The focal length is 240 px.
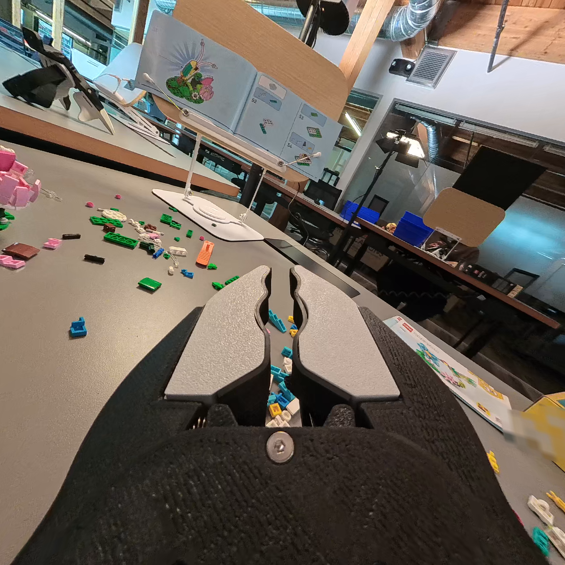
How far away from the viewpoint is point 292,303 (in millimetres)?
355

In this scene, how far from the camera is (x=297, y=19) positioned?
125.07 inches

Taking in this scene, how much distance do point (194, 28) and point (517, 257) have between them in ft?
12.705

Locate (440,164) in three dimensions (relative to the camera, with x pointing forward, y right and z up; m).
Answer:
(3.386, 2.251, 1.679)

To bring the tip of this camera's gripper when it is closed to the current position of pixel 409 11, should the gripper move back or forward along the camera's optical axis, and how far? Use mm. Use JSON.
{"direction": "forward", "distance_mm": 2118}

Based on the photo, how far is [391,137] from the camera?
57.48 inches

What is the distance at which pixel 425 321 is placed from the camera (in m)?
3.378

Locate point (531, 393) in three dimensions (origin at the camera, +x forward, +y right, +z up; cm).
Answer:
(269.4, 282.8, -126.6)

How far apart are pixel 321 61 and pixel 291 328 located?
0.525 m

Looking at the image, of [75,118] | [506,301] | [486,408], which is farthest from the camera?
[506,301]

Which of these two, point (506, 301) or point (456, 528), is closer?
point (456, 528)

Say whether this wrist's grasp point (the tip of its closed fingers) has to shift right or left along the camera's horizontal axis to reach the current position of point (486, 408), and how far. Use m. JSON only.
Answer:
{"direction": "right", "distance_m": 0.290}

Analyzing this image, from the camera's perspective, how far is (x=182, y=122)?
17.60 inches

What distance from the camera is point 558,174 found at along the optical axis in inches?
104.43

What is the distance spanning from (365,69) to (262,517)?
4861 mm

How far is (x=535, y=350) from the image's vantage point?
285.4 cm

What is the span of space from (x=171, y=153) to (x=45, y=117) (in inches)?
15.08

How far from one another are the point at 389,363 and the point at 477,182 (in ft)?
5.388

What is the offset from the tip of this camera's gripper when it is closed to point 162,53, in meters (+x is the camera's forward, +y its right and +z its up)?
(0.272, -0.211, 0.391)

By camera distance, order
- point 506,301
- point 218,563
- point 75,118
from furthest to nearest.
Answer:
point 506,301, point 75,118, point 218,563

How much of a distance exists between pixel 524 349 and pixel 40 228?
168.12 inches

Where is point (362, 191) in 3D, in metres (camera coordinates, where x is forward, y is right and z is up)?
(3.808, 1.288, 1.468)

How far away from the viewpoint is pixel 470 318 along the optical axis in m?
3.286

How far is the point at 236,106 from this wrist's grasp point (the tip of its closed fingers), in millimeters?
450

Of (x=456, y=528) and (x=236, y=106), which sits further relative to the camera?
(x=236, y=106)

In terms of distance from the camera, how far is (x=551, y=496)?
23.9cm

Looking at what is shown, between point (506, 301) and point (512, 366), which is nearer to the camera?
point (506, 301)
